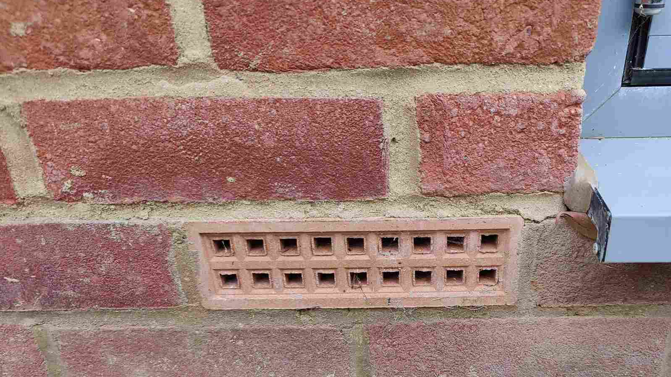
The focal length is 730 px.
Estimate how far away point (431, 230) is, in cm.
46.7
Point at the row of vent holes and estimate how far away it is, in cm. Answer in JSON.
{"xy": [359, 243], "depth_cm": 48.4}
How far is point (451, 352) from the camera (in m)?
0.512
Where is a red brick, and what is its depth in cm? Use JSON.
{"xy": [209, 149], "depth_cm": 43.9}
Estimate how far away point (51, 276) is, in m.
0.482
